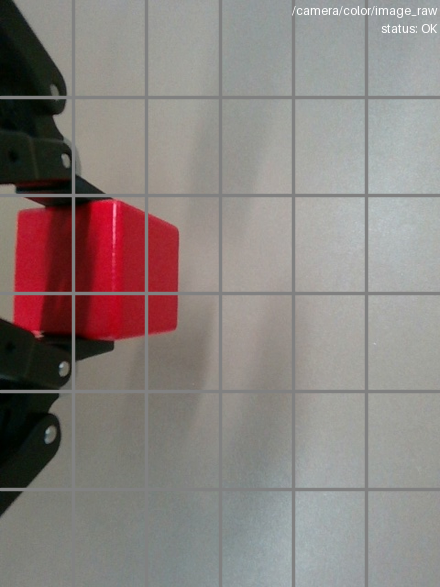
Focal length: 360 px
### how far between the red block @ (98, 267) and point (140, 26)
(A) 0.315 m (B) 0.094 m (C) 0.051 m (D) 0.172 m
A

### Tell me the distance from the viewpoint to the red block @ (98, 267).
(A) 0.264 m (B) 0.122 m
B

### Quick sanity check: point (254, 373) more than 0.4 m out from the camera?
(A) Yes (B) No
B

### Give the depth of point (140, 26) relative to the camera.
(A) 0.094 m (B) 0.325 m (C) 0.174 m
B

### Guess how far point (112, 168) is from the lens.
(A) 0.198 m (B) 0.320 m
B

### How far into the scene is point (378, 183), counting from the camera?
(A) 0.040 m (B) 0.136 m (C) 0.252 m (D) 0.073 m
C

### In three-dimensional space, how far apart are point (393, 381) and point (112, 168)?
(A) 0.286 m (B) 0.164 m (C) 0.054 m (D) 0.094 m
A

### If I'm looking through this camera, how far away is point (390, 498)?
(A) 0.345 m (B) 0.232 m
B

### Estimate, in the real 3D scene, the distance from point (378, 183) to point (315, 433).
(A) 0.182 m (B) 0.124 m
A

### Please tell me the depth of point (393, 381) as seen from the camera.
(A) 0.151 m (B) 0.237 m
B

